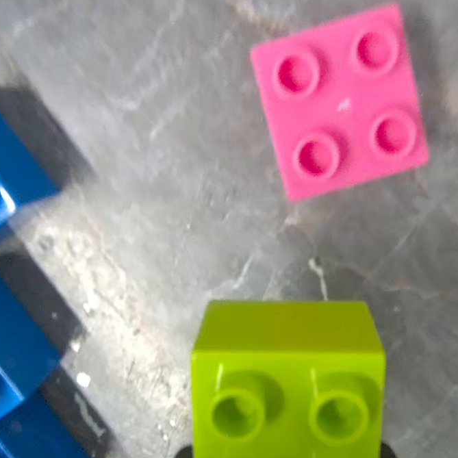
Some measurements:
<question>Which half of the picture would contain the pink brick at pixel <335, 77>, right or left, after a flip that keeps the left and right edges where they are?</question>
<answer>right</answer>
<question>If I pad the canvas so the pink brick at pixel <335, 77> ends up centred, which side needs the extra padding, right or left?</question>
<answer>right</answer>
